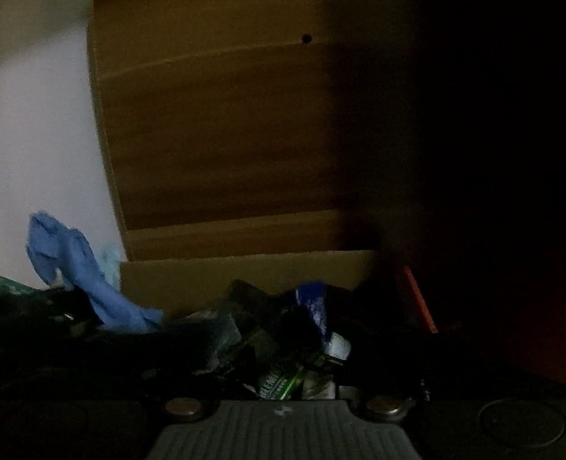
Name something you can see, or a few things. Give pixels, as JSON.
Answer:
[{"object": "cardboard box", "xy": [234, 275]}]

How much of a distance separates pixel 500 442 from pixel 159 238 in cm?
24.8

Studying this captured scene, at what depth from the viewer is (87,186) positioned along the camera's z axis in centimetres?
24.2

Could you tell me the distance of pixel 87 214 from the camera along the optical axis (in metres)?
0.252

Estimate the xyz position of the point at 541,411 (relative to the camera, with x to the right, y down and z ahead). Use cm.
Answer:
(4.9, 3.5, 4.4)

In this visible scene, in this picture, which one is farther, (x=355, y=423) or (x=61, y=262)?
(x=61, y=262)

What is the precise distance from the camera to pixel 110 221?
9.91 inches

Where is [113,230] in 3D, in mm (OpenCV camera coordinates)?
(-138, 0, 254)

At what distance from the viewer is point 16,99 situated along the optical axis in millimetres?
218

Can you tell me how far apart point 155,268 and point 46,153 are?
0.143m

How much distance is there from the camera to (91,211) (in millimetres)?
250

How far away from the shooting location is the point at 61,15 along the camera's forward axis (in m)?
0.193

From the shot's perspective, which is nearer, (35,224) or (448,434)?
(448,434)

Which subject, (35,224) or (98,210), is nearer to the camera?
(35,224)

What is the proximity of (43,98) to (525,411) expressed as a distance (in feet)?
1.094

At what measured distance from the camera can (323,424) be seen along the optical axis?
0.052 meters

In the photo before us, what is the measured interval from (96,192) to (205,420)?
242 mm

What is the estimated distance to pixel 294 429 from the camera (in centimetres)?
5.1
